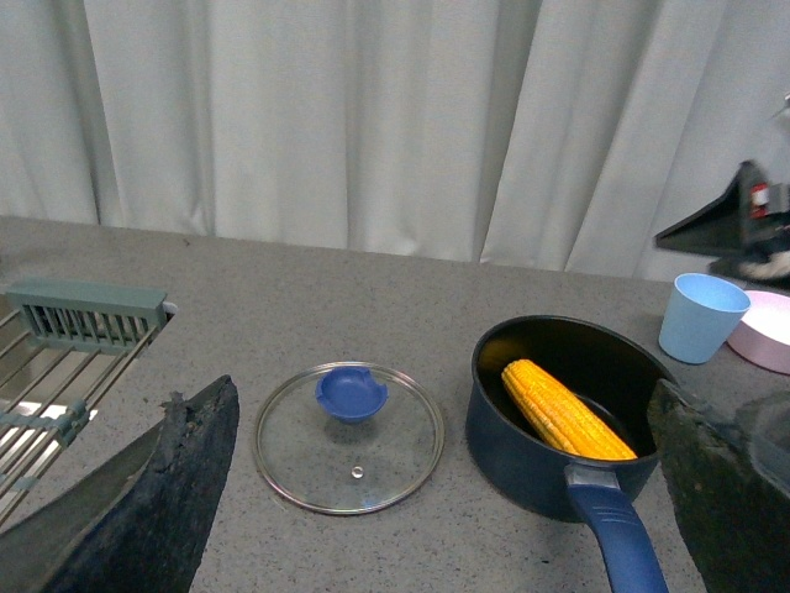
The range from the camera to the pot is 332 mm.
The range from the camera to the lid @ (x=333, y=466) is 414 mm.
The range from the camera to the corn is 405 mm.
